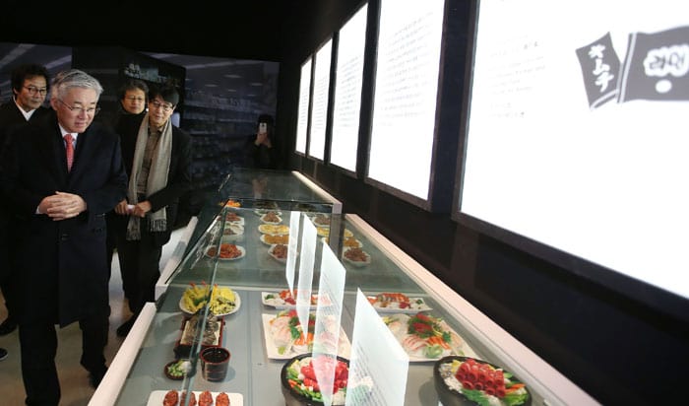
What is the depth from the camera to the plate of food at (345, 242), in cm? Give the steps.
Edges: (324, 241), (361, 242)
Physical size across the view ≈ 13.2 cm
Apparent size = sqrt((361 - 324)^2 + (242 - 241)^2) = 37 px
Focal length ≈ 490 px
Depth = focal length * physical size / apparent size = 490 * 13.2 / 37 = 174.8 cm
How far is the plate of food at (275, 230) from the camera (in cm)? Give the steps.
Edges: (258, 228), (288, 229)
Physical size across the view ≈ 11.6 cm
Apparent size = sqrt((288 - 258)^2 + (229 - 228)^2) = 30 px
Depth = focal length * physical size / apparent size = 490 * 11.6 / 30 = 189.5 cm
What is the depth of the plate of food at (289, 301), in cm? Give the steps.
Edges: (261, 299), (318, 297)
Physical size across the view ≈ 17.3 cm
Apparent size = sqrt((318 - 261)^2 + (299 - 297)^2) = 57 px
Depth = focal length * physical size / apparent size = 490 * 17.3 / 57 = 148.7 cm
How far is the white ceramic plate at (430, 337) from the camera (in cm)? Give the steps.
Edges: (382, 316), (477, 357)
Physical size across the view ≈ 19.2 cm
Apparent size = sqrt((477 - 382)^2 + (357 - 316)^2) = 103 px
Depth = focal length * physical size / apparent size = 490 * 19.2 / 103 = 91.3 cm
